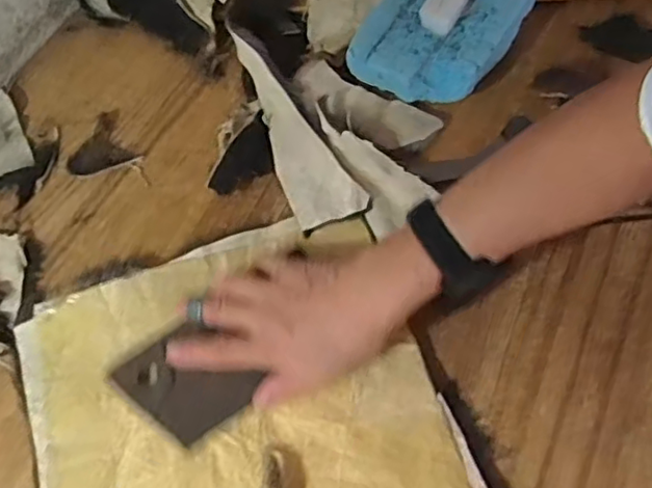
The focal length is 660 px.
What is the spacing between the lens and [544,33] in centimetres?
64.7

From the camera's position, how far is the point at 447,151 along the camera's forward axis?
0.598 m

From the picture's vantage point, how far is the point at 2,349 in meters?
0.554

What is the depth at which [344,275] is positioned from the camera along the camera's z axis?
46.7 centimetres

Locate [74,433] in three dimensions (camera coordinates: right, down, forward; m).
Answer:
(-0.181, 0.134, 0.517)

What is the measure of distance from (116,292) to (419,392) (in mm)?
252

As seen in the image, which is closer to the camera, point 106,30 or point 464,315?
point 464,315

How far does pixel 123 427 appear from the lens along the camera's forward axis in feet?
1.698

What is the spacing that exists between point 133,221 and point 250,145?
12.4 centimetres

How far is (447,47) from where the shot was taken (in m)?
0.599

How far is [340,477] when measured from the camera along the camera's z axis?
0.482m

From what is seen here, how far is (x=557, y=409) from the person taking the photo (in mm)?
492

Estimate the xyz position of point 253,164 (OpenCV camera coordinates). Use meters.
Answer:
(-0.066, -0.075, 0.607)

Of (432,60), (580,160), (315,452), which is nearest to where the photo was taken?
(580,160)

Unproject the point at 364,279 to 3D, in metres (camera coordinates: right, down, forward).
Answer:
(0.027, 0.022, 0.455)

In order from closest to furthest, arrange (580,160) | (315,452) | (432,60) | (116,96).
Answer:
(580,160), (315,452), (432,60), (116,96)

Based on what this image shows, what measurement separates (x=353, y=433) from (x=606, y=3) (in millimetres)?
499

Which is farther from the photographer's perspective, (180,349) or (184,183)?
(184,183)

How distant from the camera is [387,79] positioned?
2.004 ft

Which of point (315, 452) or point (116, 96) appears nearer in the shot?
point (315, 452)

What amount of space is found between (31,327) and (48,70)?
0.300 m

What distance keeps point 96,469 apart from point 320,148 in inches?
12.13

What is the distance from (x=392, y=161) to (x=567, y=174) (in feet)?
0.648
